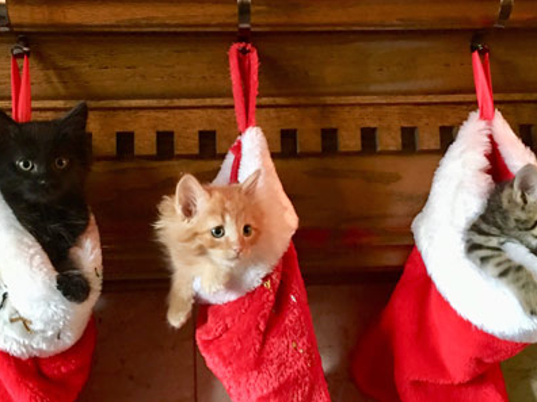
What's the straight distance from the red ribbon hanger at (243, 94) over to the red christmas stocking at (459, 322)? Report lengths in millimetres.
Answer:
266 mm.
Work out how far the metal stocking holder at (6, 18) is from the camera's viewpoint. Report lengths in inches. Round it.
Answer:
32 in.
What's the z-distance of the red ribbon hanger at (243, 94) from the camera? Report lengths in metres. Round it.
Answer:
0.83 m.
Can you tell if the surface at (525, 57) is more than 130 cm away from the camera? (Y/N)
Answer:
N.
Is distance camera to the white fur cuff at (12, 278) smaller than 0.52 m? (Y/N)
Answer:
N.
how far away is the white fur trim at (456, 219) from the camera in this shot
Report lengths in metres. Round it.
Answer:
0.83 m.
